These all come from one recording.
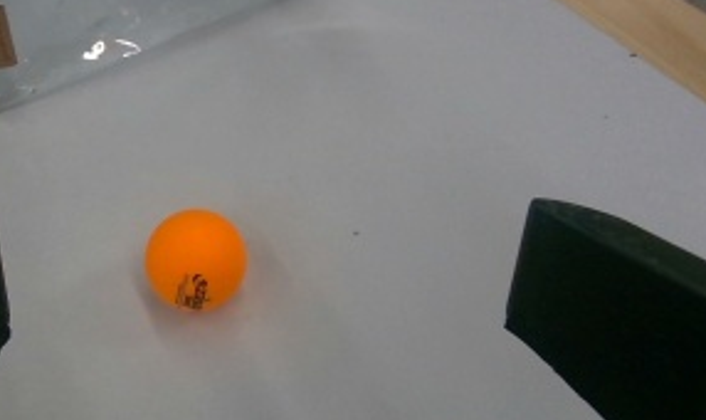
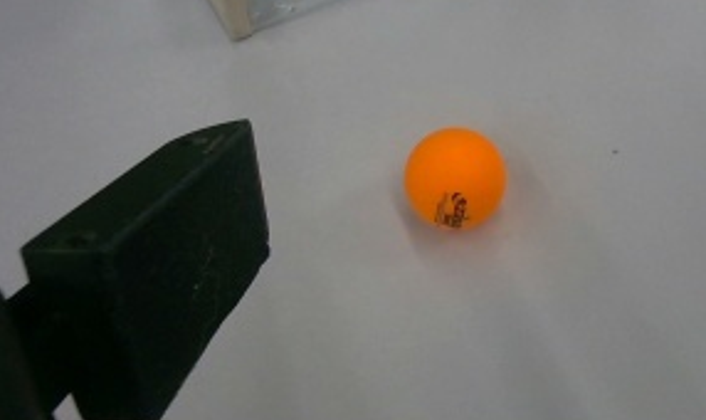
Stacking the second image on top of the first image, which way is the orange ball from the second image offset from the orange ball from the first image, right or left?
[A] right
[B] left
A
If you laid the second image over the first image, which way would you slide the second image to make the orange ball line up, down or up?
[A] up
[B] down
B
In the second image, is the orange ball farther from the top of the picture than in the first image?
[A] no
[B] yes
A
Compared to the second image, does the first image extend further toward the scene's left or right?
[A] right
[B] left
A
